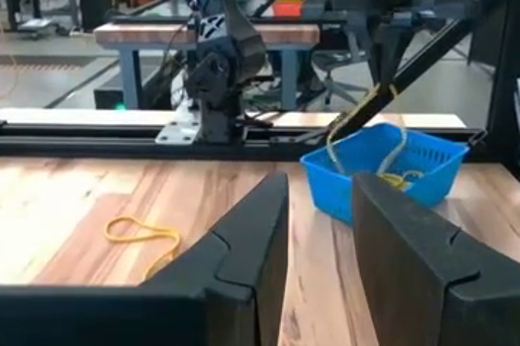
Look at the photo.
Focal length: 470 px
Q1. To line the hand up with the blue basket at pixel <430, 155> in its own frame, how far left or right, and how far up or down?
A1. Right 156 mm; down 168 mm.

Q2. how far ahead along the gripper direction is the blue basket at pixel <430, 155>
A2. 382 mm.

